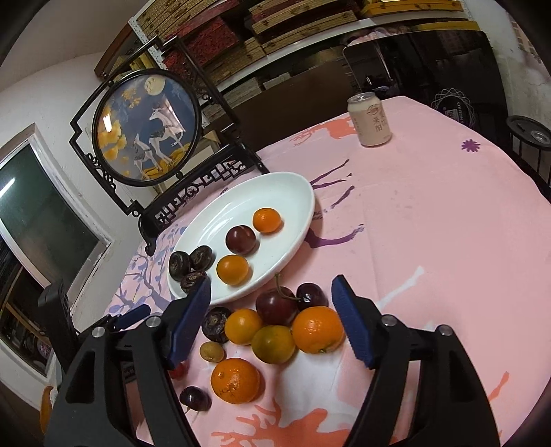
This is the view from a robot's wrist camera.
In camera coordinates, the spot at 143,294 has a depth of 38 centimetres.
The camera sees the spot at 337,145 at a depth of 40 centimetres.
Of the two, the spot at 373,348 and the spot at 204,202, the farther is the spot at 204,202.
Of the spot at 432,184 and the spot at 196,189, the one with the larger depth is the spot at 196,189.
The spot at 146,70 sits 34 centimetres from the camera.
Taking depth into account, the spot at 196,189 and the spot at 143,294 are 30 centimetres apart.
